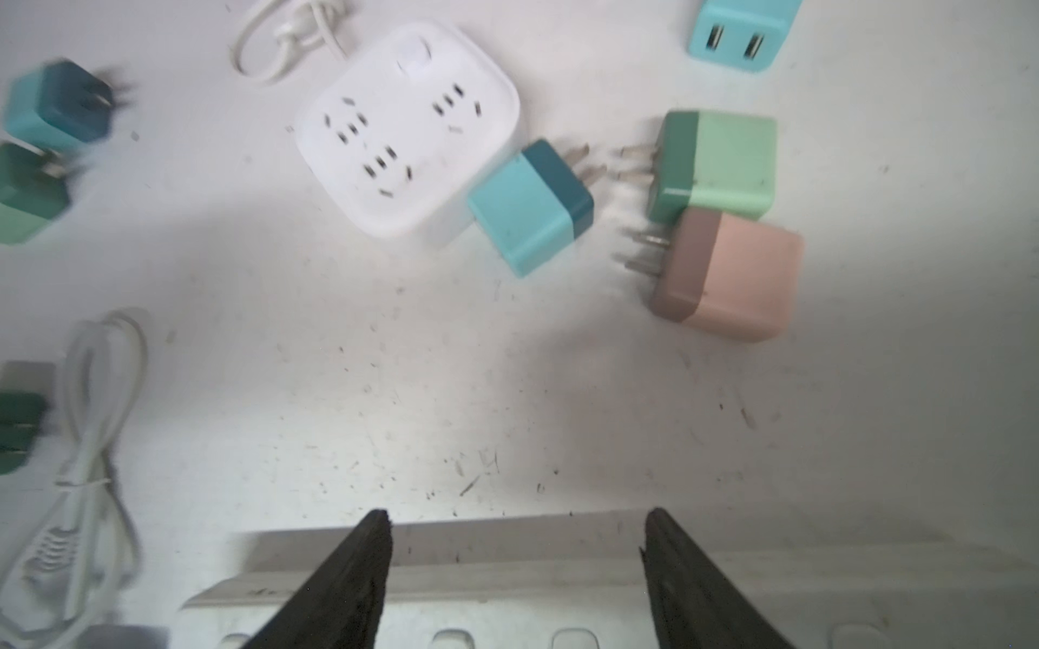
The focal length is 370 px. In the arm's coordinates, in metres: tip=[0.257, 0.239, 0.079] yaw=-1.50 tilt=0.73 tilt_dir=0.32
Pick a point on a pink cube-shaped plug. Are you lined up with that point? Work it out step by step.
Pink cube-shaped plug: pixel (731, 275)
Spot straight below the gripper: (548, 480)
Offset right in the picture ~ 0.075 m
Offset up in the picture ~ 0.075 m
Picture right, in the arm's axes = (cos(yaw), sin(yaw)) = (cos(-1.50), sin(-1.50)) = (0.071, -0.997)
Picture up, in the arm's axes = (-sin(yaw), cos(yaw)) = (0.997, 0.071)
Move = offset right * picture right + offset up * picture up = 0.075 * (0.071, -0.997) + 0.075 * (0.997, 0.071) = (0.080, -0.069) m
Goal = tip + move = (0.257, 0.239) + (0.080, -0.069) = (0.337, 0.170) m
Distance to move = sqrt(0.080**2 + (-0.069)**2) = 0.106 m
Lined up (within 0.02 m)? 0.106 >= 0.02, so no
